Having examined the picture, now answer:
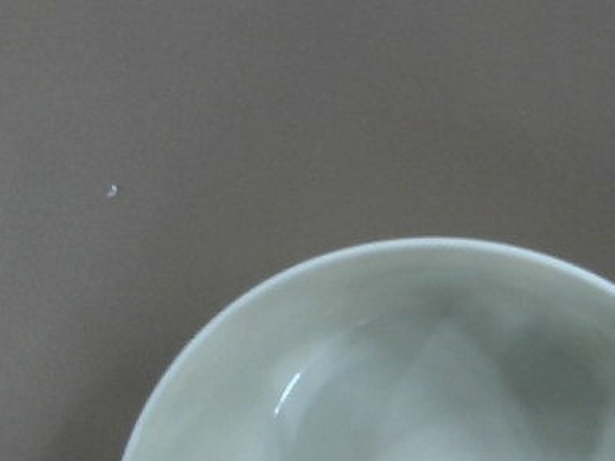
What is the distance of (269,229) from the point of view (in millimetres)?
189

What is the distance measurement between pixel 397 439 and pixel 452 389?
1.9 cm

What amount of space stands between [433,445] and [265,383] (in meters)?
0.045

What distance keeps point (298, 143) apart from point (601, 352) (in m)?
0.089

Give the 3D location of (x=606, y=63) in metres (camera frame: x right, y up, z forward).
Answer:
(0.071, 0.040, 0.172)

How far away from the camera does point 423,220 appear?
0.182 m

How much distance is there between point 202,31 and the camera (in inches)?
7.43

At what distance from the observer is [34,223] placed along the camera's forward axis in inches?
7.81

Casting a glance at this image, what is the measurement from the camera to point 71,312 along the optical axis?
0.198 m

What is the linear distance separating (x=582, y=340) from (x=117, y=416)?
4.68 inches

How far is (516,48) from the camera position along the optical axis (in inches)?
6.92

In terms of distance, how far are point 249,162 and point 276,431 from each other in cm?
6.8

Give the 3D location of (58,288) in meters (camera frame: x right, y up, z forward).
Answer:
(-0.064, -0.015, 0.198)

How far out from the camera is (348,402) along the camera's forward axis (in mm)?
188

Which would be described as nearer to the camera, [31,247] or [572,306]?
[572,306]

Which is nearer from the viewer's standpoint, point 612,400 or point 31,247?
point 612,400

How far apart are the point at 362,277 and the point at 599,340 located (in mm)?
58

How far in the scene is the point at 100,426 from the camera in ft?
0.651

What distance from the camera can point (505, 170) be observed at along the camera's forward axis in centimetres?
17.8

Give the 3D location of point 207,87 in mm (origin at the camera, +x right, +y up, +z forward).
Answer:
(-25, 36, 189)
